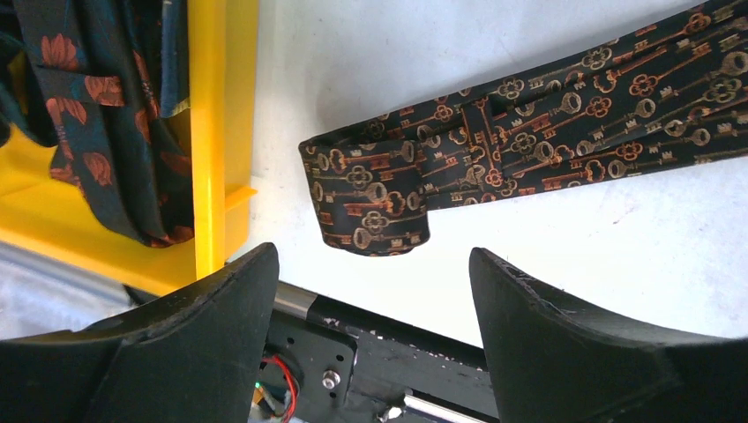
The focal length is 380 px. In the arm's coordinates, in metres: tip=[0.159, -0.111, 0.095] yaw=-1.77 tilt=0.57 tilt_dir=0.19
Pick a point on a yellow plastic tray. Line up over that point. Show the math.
Yellow plastic tray: pixel (50, 225)
Where the gripper would land: (389, 222)
Offset right in the image ≈ -0.236 m
Offset up in the image ≈ -0.027 m
Image right, in the arm's axes = (cos(yaw), sin(yaw)) = (cos(-1.77), sin(-1.77)) = (-0.198, -0.980)
Image up, in the arm's axes = (-sin(yaw), cos(yaw)) = (0.980, -0.198)
Move = offset right × image right + offset up × image up = -0.236 × (-0.198, -0.980) + (-0.027) × (0.980, -0.198) = (0.020, 0.237) m
Target = tip + move = (0.159, -0.111) + (0.020, 0.237) = (0.179, 0.126) m
Distance to move = √(0.020² + 0.237²) = 0.238 m
Lined up already (within 0.02 m)? 0.238 ≥ 0.02, so no
